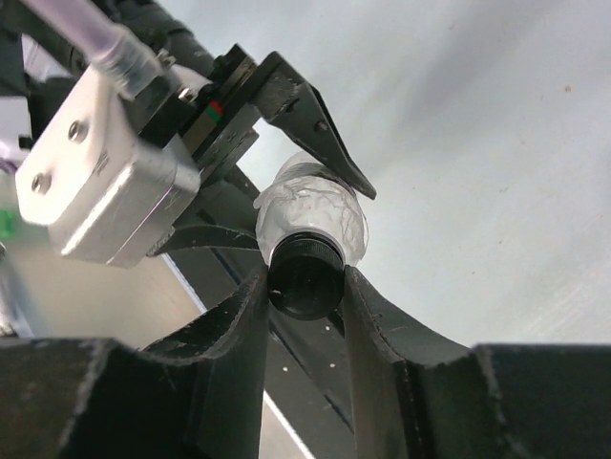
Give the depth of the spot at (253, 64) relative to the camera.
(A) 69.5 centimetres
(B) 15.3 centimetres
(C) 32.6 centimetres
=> B
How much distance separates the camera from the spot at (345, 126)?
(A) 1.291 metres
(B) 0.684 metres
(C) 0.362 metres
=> C
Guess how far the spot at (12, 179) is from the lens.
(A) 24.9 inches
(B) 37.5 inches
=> A
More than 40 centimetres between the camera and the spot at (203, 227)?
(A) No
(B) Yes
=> A
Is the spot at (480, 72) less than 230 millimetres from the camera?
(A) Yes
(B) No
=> B
